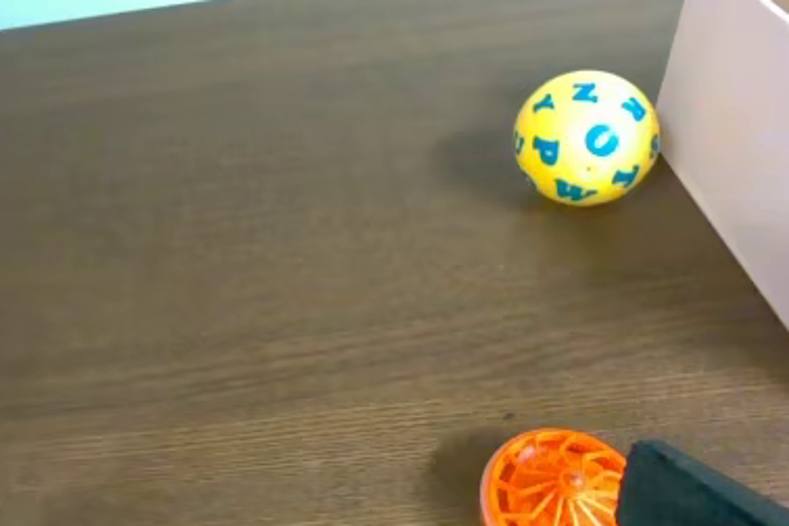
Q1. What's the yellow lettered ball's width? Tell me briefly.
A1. I'd estimate 6.2 cm.

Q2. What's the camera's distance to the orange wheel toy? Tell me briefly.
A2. Looks like 22.0 cm.

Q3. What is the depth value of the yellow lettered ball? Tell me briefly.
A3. 30.2 cm or so.

